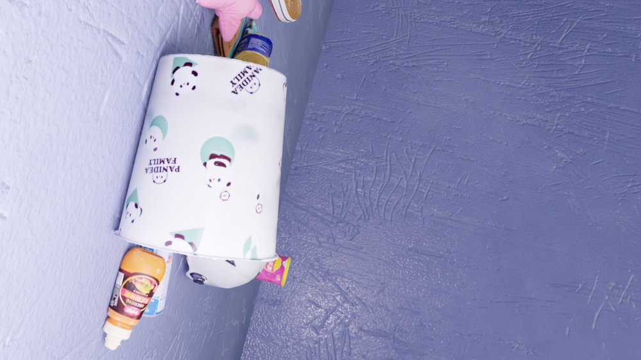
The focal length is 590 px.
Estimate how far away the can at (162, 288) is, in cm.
96.5
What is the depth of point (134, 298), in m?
0.84
